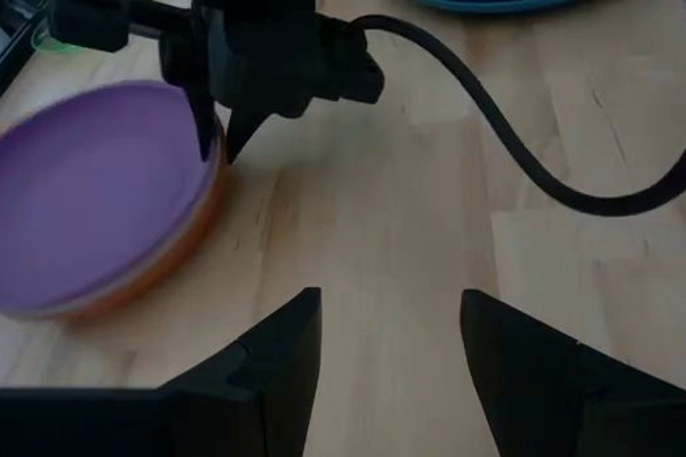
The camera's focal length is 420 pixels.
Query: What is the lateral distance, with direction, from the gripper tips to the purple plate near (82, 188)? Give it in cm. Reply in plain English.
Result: The left-right offset of the purple plate with respect to the end effector is 20.9 cm left.
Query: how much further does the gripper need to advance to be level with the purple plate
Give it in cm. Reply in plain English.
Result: Counting only the direction the gripper points, the purple plate is ahead of the jaw tips by 19.7 cm.
